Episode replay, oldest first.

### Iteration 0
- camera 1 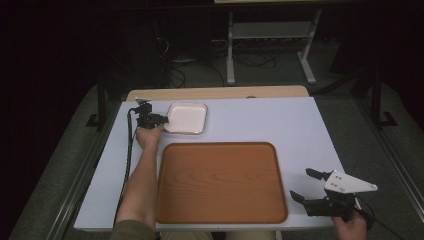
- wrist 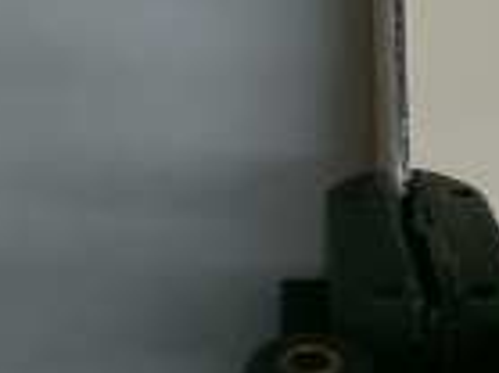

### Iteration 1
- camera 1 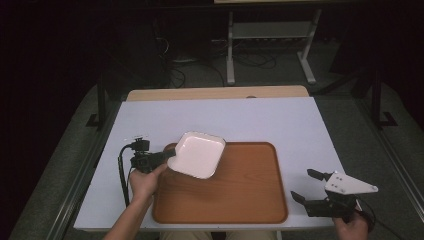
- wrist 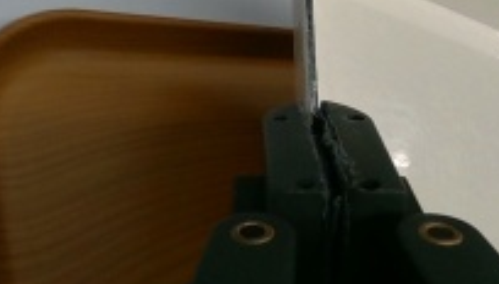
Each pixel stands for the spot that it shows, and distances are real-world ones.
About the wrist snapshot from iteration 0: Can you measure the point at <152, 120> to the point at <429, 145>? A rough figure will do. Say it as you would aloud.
Three inches
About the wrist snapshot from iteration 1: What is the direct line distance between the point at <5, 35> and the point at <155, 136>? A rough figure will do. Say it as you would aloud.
Two inches
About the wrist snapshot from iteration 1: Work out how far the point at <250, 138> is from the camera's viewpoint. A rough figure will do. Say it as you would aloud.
Seven inches
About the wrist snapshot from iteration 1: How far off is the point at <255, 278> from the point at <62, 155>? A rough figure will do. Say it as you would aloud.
Four inches
